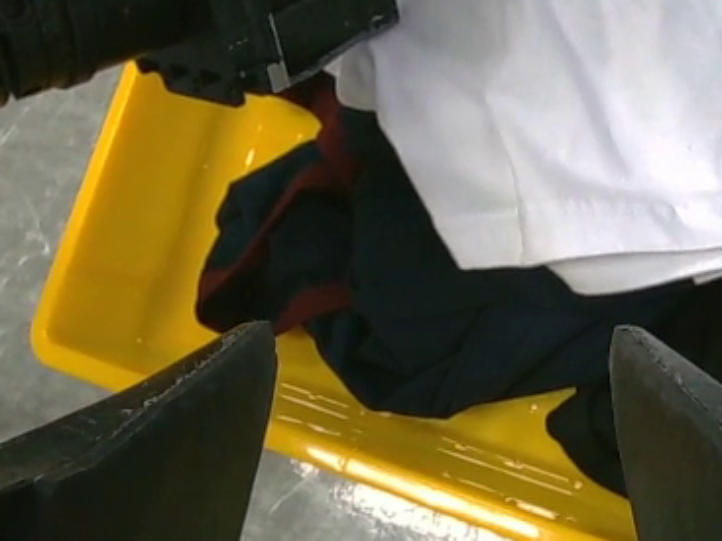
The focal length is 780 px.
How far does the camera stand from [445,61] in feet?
0.966

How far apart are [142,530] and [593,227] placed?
19.9 cm

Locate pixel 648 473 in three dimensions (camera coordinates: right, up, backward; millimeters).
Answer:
(44, -31, -114)

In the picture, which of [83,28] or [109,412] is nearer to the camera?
[109,412]

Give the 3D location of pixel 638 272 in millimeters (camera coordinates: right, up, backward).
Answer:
(93, -1, -251)

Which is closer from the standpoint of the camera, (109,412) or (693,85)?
(109,412)

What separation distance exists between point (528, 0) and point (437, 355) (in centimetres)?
15.4

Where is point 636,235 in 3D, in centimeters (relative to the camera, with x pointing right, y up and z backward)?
(9.3, 1.2, -25.0)

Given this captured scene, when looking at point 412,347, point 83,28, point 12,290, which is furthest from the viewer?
point 12,290

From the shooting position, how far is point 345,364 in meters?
0.350

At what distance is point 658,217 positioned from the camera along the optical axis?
249mm

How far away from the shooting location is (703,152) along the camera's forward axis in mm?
249

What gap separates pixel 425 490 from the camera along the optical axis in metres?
0.298

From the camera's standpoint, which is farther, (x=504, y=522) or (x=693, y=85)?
(x=504, y=522)

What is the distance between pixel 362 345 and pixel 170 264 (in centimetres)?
14.4

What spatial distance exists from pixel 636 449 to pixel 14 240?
0.470m

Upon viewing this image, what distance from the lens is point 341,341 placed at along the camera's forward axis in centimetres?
35.6

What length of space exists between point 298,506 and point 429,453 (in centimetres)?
9.0

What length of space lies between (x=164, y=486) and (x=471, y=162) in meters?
0.209

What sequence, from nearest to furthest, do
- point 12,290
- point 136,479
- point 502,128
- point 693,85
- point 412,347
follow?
point 136,479 < point 693,85 < point 502,128 < point 412,347 < point 12,290

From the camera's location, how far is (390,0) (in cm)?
30.2

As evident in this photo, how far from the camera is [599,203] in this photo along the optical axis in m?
0.259

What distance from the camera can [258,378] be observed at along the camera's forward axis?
14.3 centimetres
